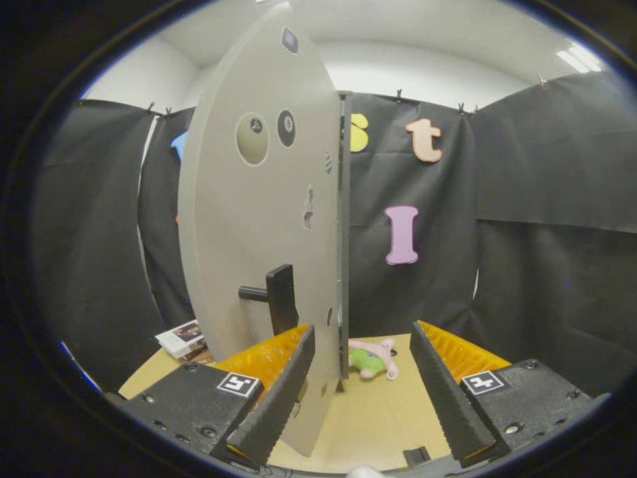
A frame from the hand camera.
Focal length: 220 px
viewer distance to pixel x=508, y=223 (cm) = 70.4
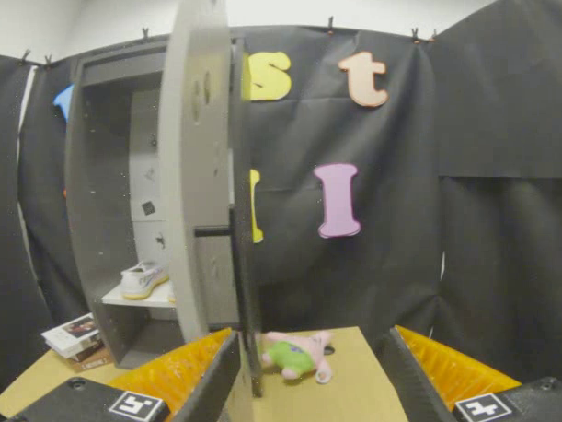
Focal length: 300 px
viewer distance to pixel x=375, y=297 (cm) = 109.6
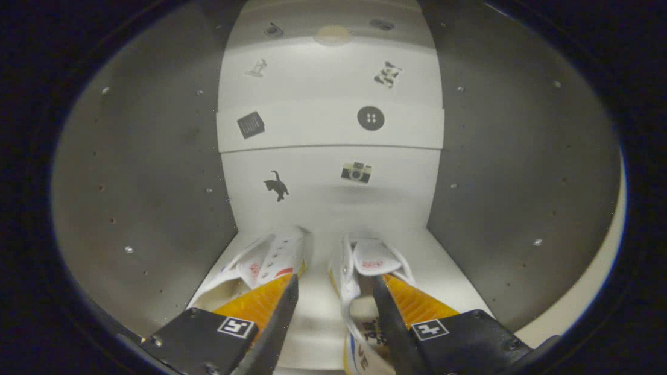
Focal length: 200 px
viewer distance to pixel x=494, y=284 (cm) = 13.1
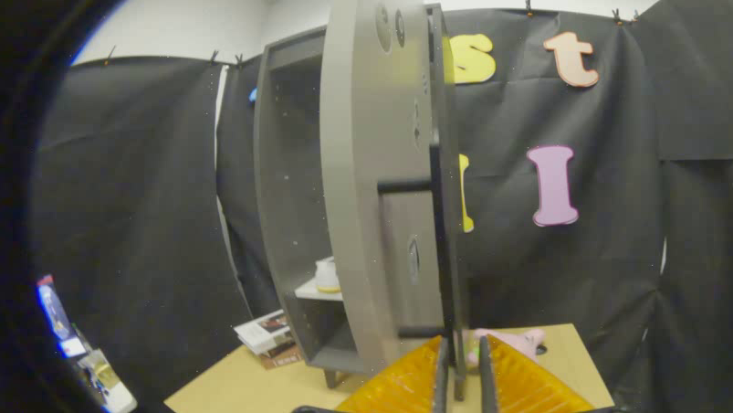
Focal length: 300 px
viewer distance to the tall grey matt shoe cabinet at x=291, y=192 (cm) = 68.2
